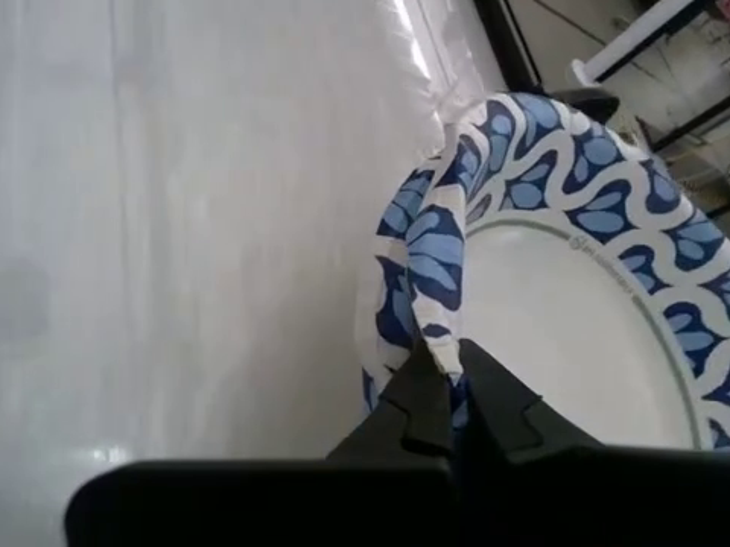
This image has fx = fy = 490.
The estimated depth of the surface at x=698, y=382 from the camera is 17.6 cm.
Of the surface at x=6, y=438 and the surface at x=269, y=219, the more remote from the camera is the surface at x=269, y=219.
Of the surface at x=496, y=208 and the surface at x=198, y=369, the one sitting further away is the surface at x=496, y=208.
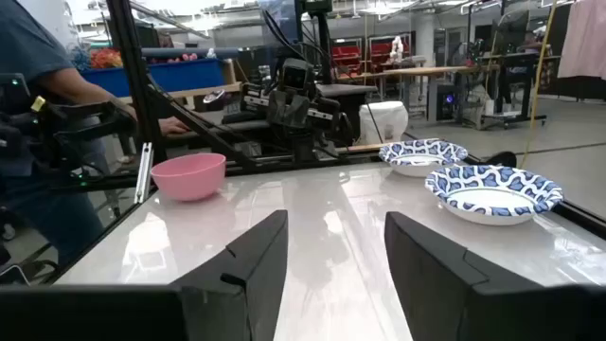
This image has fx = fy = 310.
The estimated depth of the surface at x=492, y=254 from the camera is 35.7 cm.
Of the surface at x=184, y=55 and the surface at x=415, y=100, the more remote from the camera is the surface at x=415, y=100.
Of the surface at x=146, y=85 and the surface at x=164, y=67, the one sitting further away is the surface at x=164, y=67.
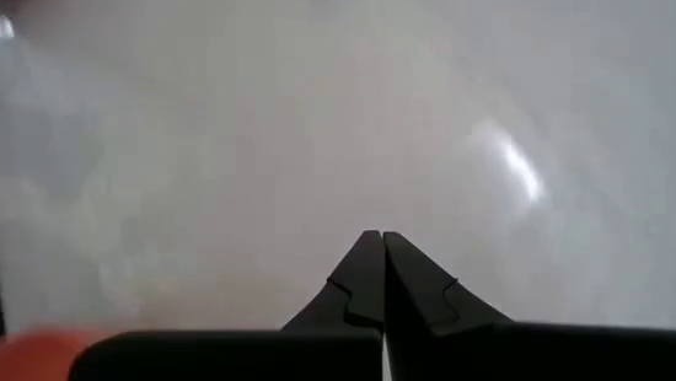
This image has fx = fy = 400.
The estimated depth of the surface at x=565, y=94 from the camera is 23.6 cm.
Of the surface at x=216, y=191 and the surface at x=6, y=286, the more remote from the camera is the surface at x=6, y=286.
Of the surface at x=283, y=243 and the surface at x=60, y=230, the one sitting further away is the surface at x=60, y=230.
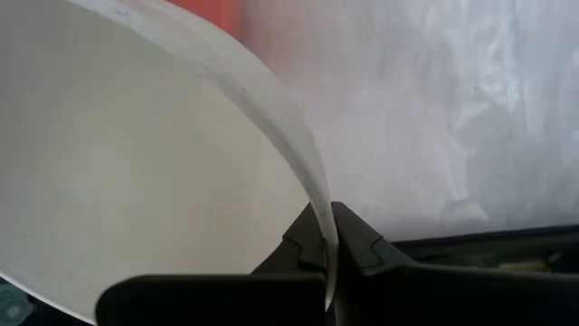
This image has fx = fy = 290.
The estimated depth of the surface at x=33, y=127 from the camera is 11.6 cm.
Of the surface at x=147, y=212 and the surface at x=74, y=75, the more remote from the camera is the surface at x=147, y=212.
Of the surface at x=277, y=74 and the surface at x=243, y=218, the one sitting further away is the surface at x=277, y=74.
